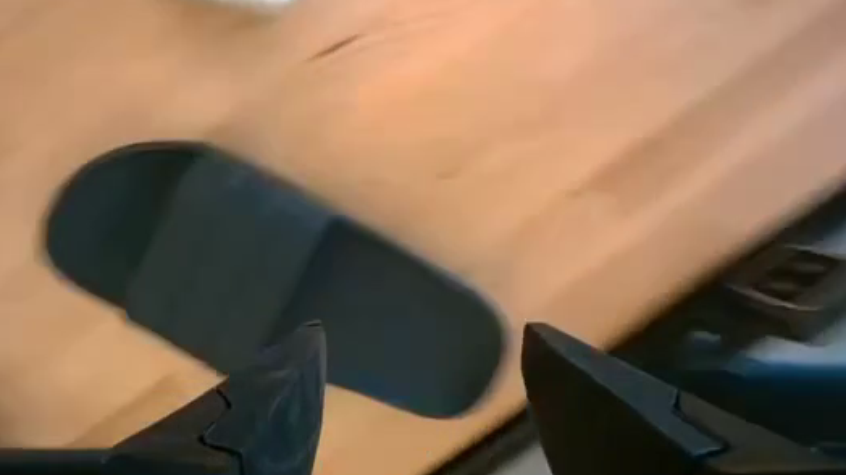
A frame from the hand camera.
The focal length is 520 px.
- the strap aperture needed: 0.074 m
